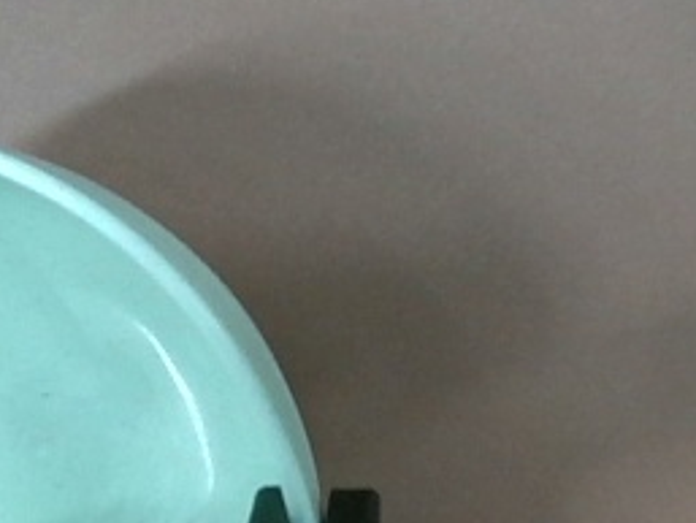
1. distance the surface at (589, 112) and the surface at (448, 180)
Approx. 3.1 cm.
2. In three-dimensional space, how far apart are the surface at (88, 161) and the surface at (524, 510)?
Approx. 11.6 cm.
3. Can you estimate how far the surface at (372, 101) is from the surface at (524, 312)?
Approx. 5.3 cm.
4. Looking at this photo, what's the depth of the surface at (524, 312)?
Approx. 21.6 cm.
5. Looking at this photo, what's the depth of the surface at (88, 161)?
Approx. 21.4 cm.
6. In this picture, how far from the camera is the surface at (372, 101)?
Approx. 20.9 cm.
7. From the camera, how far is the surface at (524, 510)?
Approx. 22.5 cm.
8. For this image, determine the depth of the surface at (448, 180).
Approx. 21.1 cm.
